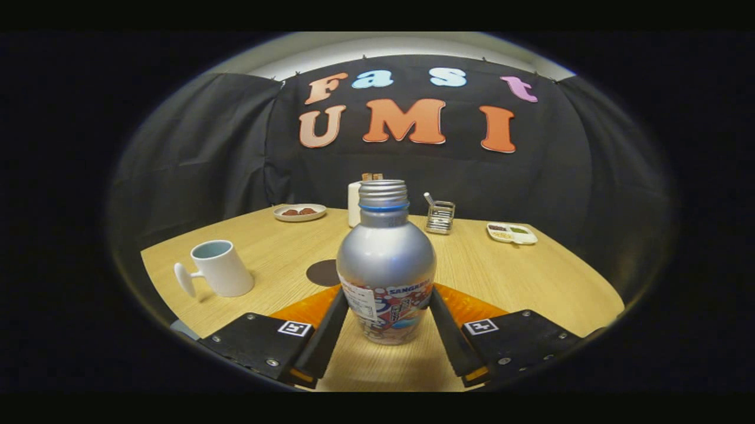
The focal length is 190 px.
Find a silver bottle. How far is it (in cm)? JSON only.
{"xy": [386, 252], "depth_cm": 10.3}
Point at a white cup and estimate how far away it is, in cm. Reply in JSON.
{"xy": [224, 271], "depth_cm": 19.3}
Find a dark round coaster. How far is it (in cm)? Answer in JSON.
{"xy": [321, 272], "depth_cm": 32.6}
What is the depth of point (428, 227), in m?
0.567
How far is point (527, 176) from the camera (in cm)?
65.2
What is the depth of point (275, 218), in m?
0.657
